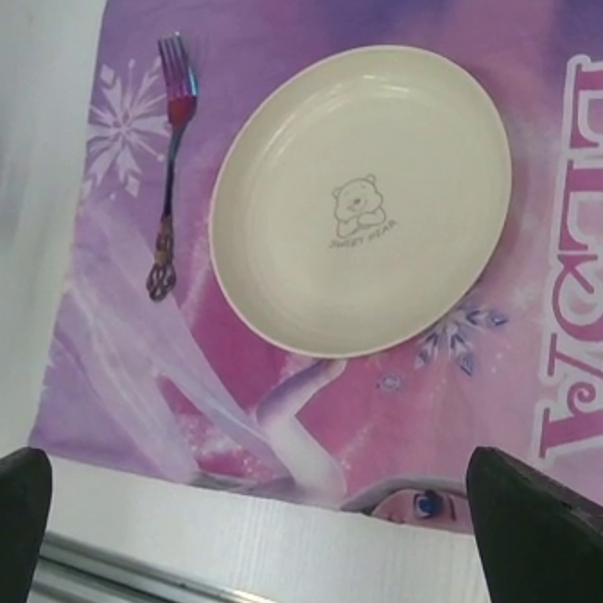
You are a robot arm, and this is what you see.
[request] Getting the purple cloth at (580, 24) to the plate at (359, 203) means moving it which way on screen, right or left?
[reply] Left
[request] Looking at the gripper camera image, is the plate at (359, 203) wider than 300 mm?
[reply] No
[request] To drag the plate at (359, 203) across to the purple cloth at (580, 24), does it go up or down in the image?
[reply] Up
